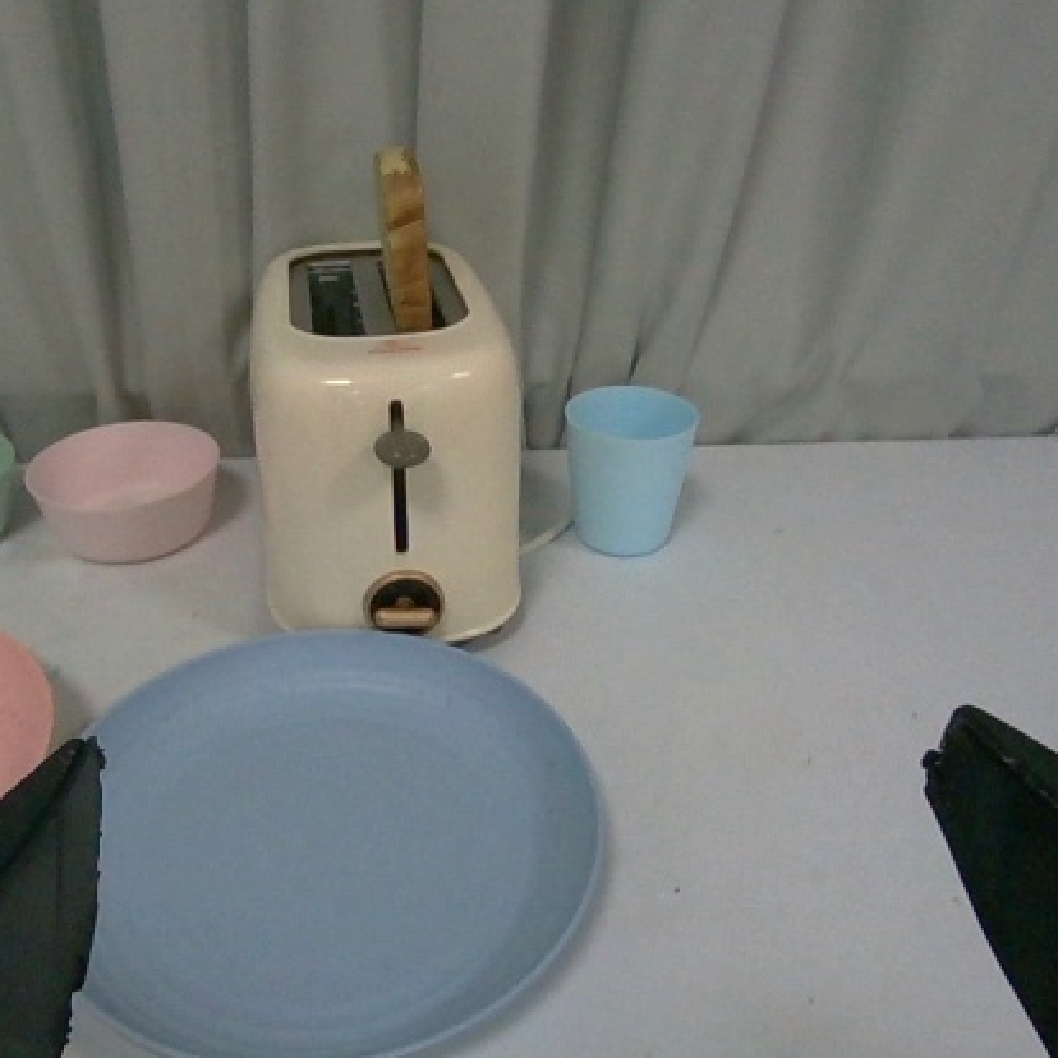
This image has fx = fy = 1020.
To reach the pink bowl @ (157, 471), does the light blue cup need to go left or right, judging by the image?
Answer:
left
Is the light blue cup more than 15 cm in width? Reply YES or NO.
Answer:
NO
Is the pink bowl @ (157, 471) small enough across to fit between gripper fingers set to 5 cm? Reply YES or NO.
Answer:
NO
Relative to the camera, is the cream toaster closer or farther than the pink bowl @ (157, 471)?
Answer:
closer
Direction check: does moving the light blue cup to the blue plate @ (351, 849) mean going left or right in the image?
Answer:
left
In this photo, would you say the blue plate @ (351, 849) is down or up from the pink bowl @ (157, 471)?
Answer:
down
To reach the cream toaster in this image, which way should the blue plate @ (351, 849) go vertically?
Answer:
up
Using the blue plate @ (351, 849) as the baseline, is the pink bowl @ (157, 471) closer to the camera or farther from it?
Answer:
farther
